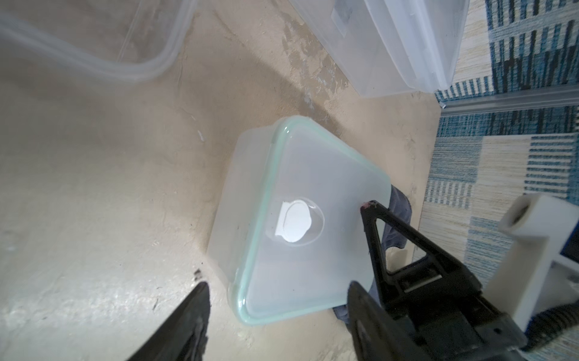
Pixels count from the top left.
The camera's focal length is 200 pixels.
- How far from the camera would you say the point at <206, 261> is? A rough figure will do. Spell it out.
- eighteen centimetres
- Which is further into the scene, the point at <367, 350> or the point at <62, 224>?
- the point at <62, 224>
- Which is nearer to us in this shot, the point at <296, 112> or the point at <230, 91>?
- the point at <230, 91>
- Estimate the distance from the camera to the point at <368, 215>. A rough figure will do. Spell it out.
- nineteen centimetres
- How far away does the point at <318, 169> sit from the point where this was shot? A rough figure will do. Spell it out.
- fifteen centimetres
- How far is it from the point at <318, 169> over to the point at <368, 215>? A rough figure will do. Spell it out.
- seven centimetres
